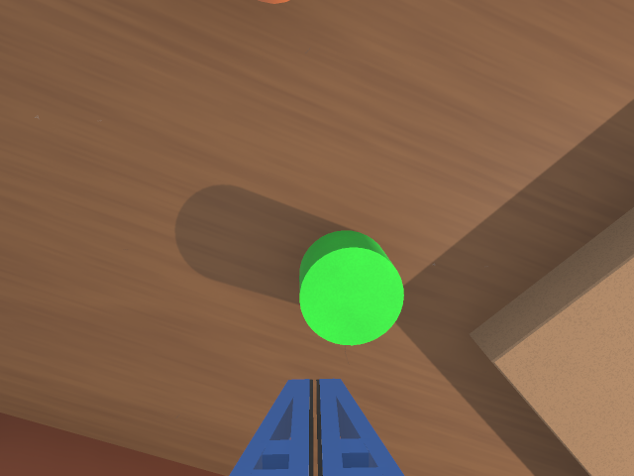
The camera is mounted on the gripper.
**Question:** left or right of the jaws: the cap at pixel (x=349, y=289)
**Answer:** I'm going with right.

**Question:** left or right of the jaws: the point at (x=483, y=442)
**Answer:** I'm going with right.

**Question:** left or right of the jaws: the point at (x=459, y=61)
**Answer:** I'm going with right.

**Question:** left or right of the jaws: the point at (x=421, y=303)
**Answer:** I'm going with right.

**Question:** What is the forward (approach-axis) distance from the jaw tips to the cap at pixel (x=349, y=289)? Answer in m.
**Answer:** It's 0.083 metres.

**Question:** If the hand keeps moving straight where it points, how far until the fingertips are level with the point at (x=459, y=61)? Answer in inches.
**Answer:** That'd be 4.7 inches.

